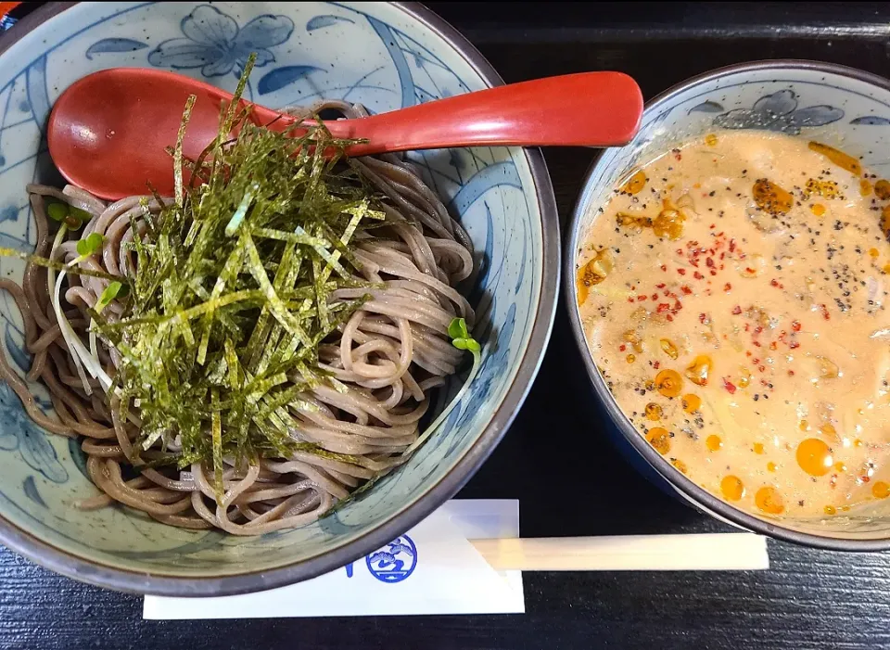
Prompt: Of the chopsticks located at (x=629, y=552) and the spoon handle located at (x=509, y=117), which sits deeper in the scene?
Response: The chopsticks, by depth.

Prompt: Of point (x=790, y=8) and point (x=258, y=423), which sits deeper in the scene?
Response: Point (x=790, y=8), by depth.

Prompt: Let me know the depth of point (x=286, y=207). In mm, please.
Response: Somewhere near 254mm.

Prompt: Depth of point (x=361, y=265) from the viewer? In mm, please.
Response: Depth: 265mm.

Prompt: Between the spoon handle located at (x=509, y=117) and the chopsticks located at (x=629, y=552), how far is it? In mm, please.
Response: Somewhere around 148mm.

